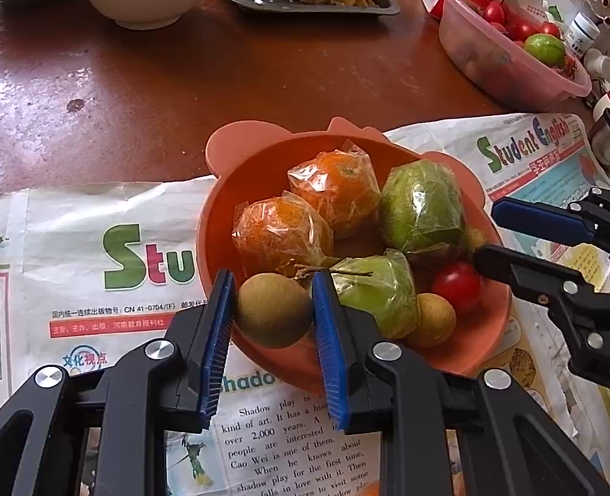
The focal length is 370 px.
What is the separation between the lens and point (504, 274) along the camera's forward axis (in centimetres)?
15.4

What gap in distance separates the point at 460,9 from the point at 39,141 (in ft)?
1.16

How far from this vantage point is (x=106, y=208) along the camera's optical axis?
155 millimetres

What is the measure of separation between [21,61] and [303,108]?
221 millimetres

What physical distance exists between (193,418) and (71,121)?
0.636 ft

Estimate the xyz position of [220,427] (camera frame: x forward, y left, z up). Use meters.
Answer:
(0.131, 0.031, -0.072)

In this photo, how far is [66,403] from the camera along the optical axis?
0.06 m

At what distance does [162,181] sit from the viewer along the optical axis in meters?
0.18

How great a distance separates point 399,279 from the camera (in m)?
0.14

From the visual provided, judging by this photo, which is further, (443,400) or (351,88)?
(351,88)

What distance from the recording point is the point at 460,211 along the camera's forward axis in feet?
0.53

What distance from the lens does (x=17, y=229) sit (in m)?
0.14

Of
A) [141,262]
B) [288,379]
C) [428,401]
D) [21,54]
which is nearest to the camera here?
[428,401]

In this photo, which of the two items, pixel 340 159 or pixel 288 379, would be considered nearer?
pixel 288 379

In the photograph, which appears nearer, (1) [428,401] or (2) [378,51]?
(1) [428,401]

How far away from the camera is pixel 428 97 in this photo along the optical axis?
28.6 cm

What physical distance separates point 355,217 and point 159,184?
97 mm

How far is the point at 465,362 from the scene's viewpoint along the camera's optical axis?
151mm

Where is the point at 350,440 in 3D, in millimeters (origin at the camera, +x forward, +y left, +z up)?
(143, -21, -84)

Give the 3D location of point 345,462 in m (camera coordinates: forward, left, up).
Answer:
(0.138, -0.019, -0.092)

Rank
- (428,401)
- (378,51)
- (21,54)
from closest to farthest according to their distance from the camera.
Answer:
(428,401), (21,54), (378,51)

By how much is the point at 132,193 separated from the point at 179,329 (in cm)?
9.9

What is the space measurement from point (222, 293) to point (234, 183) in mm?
65
